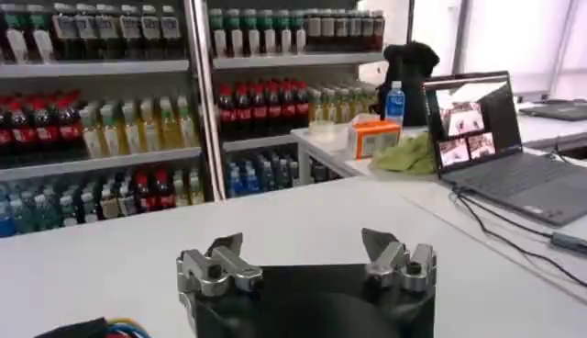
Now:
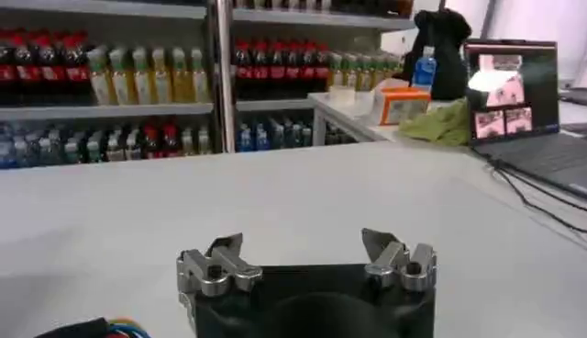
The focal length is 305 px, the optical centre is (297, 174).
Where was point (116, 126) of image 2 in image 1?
[109, 176]
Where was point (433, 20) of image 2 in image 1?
[402, 53]
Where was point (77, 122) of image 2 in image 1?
[70, 176]
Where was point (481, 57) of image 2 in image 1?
[438, 92]
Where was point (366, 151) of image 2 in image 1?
[343, 187]
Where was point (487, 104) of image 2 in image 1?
[449, 134]
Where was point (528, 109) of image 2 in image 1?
[489, 135]
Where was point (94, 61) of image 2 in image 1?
[85, 117]
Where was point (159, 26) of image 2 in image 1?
[146, 78]
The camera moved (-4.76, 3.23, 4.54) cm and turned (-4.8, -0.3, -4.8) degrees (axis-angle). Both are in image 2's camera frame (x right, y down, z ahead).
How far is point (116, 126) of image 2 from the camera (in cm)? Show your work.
In image 1: (109, 176)
Lens distortion: small
With the camera's turn undone = (109, 176) rotated by (4.8, 0.3, 4.8) degrees = (112, 135)
Parallax in y = 135 − 126 = 9 px, too small to triangulate
Depth by eye ≈ 138.3 cm
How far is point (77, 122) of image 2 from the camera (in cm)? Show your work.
In image 1: (70, 176)
Lens distortion: small
With the camera's turn undone = (70, 176) rotated by (4.8, 0.3, 4.8) degrees = (73, 131)
Parallax in y = 131 − 122 = 9 px, too small to triangulate
Depth by eye ≈ 133.2 cm
